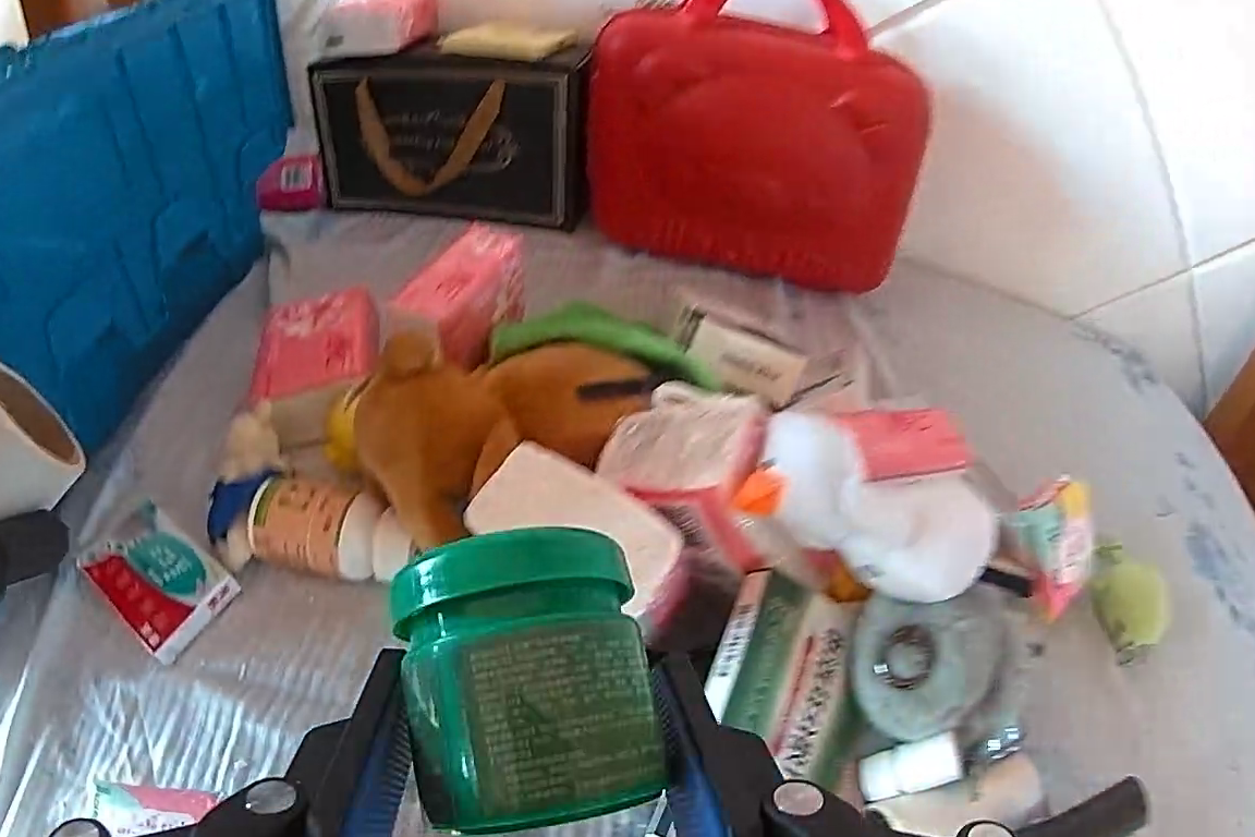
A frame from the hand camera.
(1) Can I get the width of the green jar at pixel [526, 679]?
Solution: approximately 0.037 metres
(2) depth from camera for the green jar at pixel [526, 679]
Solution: approximately 0.089 metres
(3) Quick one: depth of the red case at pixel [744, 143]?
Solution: approximately 0.472 metres
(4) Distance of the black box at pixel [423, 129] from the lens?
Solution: approximately 0.580 metres
